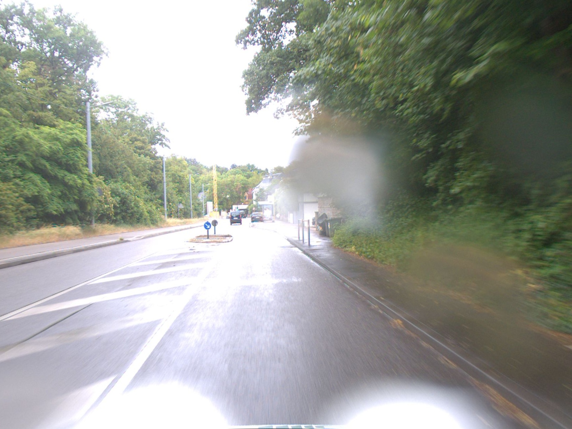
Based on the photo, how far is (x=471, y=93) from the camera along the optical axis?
971cm

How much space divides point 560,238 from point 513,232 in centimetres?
81

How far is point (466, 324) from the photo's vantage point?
7350mm

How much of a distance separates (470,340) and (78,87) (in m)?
46.5

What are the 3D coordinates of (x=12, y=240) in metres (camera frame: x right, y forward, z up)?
(-11.60, 24.23, -1.03)

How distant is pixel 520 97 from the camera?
8.80 metres

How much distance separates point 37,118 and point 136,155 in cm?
2812

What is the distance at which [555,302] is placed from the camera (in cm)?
716

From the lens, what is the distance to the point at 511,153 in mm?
9375

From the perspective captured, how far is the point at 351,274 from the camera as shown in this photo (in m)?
13.4

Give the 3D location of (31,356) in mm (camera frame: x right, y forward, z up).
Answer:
(-2670, 6011, -1421)

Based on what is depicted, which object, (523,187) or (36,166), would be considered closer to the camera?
(523,187)

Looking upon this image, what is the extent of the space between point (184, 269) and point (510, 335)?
34.6ft

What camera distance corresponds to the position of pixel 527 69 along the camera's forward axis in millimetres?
7518

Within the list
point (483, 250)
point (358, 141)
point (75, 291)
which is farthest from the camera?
point (358, 141)

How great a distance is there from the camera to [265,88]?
30156 mm

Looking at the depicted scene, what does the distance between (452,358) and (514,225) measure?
403 centimetres

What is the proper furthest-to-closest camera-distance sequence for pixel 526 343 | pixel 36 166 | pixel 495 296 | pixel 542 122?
pixel 36 166
pixel 495 296
pixel 542 122
pixel 526 343

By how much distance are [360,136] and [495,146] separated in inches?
262

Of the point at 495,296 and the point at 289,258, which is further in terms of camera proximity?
the point at 289,258

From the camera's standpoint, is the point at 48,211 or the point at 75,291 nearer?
the point at 75,291

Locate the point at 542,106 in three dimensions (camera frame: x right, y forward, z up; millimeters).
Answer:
(3659, 8310, 1472)

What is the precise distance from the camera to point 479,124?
975 cm
